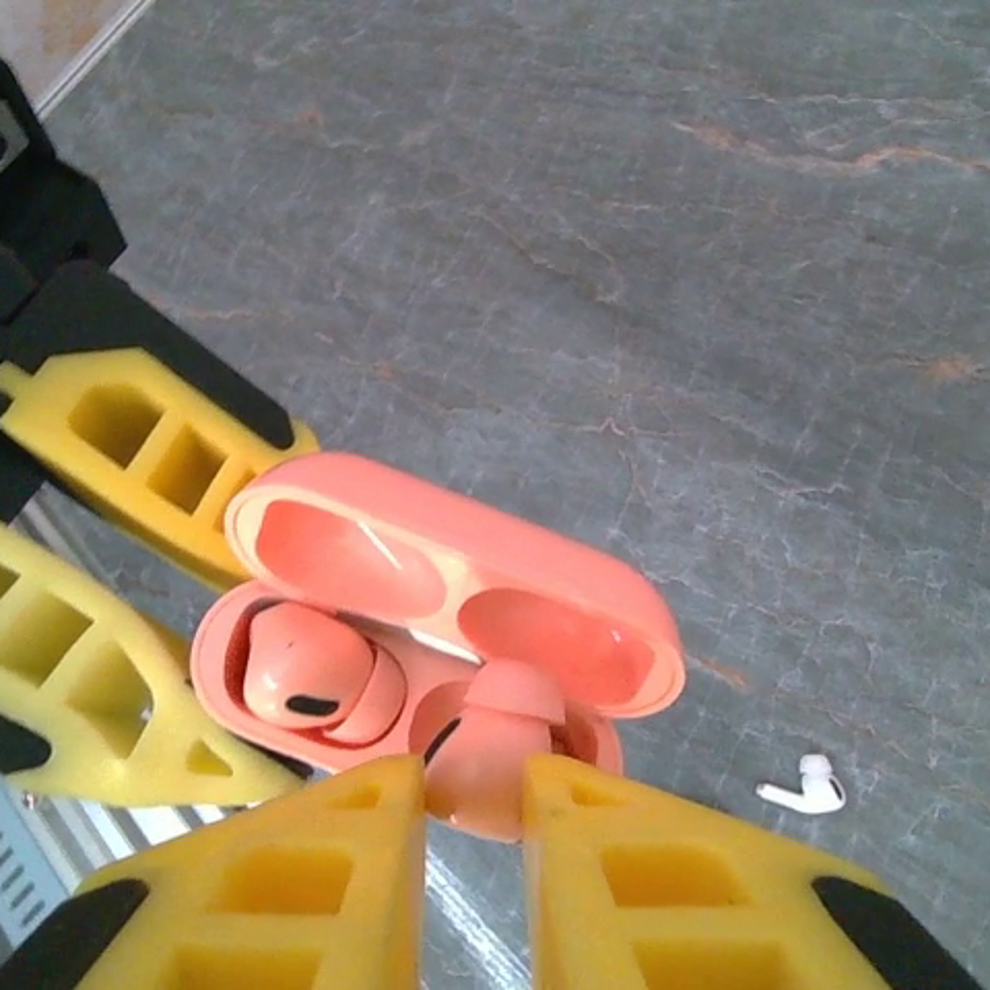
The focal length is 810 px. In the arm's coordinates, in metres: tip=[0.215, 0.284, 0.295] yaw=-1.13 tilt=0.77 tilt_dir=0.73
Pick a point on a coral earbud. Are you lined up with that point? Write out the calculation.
Coral earbud: pixel (475, 757)
Spot straight below the gripper: (475, 791)
Error right in the image ≈ 0.000 m
Error up in the image ≈ 0.004 m
Image right, in the arm's axes = (cos(yaw), sin(yaw)) = (cos(-1.13), sin(-1.13)) = (0.427, -0.904)
Image up, in the arm's axes = (-sin(yaw), cos(yaw)) = (0.904, 0.427)
Move = error right · image right + error up · image up = 0.000 · (0.427, -0.904) + 0.004 · (0.904, 0.427) = (0.004, 0.002) m
Target = tip + move = (0.215, 0.284) + (0.004, 0.002) = (0.219, 0.286) m
Length of the move = √(0.004² + 0.002²) = 0.004 m
Lined up (within 0.02 m)? 0.004 < 0.02, so yes
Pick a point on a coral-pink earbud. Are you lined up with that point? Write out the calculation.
Coral-pink earbud: pixel (314, 675)
Spot straight below the gripper: (475, 791)
Error right in the image ≈ -0.021 m
Error up in the image ≈ 0.013 m
Image right, in the arm's axes = (cos(yaw), sin(yaw)) = (cos(-1.13), sin(-1.13)) = (0.427, -0.904)
Image up, in the arm's axes = (-sin(yaw), cos(yaw)) = (0.904, 0.427)
Move = error right · image right + error up · image up = -0.021 · (0.427, -0.904) + 0.013 · (0.904, 0.427) = (0.003, 0.025) m
Target = tip + move = (0.215, 0.284) + (0.003, 0.025) = (0.218, 0.309) m
Length of the move = √(0.003² + 0.025²) = 0.025 m
Lined up (within 0.02 m)? 0.025 ≥ 0.02, so no
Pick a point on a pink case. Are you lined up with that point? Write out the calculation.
Pink case: pixel (343, 535)
Spot straight below the gripper: (475, 791)
Error right in the image ≈ -0.018 m
Error up in the image ≈ 0.032 m
Image right, in the arm's axes = (cos(yaw), sin(yaw)) = (cos(-1.13), sin(-1.13)) = (0.427, -0.904)
Image up, in the arm's axes = (-sin(yaw), cos(yaw)) = (0.904, 0.427)
Move = error right · image right + error up · image up = -0.018 · (0.427, -0.904) + 0.032 · (0.904, 0.427) = (0.021, 0.030) m
Target = tip + move = (0.215, 0.284) + (0.021, 0.030) = (0.236, 0.314) m
Length of the move = √(0.021² + 0.030²) = 0.037 m
Lined up (within 0.02 m)? 0.037 ≥ 0.02, so no
